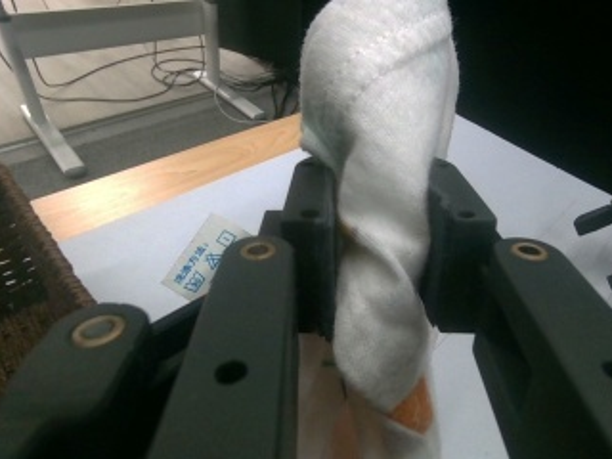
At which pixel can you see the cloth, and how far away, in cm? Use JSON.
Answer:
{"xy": [381, 192], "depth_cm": 8.9}

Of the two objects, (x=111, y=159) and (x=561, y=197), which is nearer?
(x=561, y=197)

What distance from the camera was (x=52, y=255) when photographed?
0.785ft

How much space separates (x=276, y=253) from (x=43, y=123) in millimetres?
1958

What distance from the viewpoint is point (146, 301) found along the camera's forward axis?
0.357m

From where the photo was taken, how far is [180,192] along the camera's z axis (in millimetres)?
497

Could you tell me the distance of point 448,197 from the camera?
0.085 m

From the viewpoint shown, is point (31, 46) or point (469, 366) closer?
point (469, 366)

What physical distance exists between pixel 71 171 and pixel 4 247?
136.3cm

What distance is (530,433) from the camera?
0.196 ft

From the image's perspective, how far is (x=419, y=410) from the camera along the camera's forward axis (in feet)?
0.315

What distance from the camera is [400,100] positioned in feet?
0.288

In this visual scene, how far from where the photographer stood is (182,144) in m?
1.785

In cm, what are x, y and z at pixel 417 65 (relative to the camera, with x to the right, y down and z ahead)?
(2.5, -3.6, 8.9)

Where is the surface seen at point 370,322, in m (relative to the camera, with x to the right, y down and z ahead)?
(0.014, 0.020, 0.087)

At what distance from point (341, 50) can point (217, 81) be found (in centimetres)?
224.8

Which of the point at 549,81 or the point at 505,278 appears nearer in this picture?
the point at 505,278

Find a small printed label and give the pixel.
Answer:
[203,255]

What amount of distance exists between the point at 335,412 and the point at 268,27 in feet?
8.108
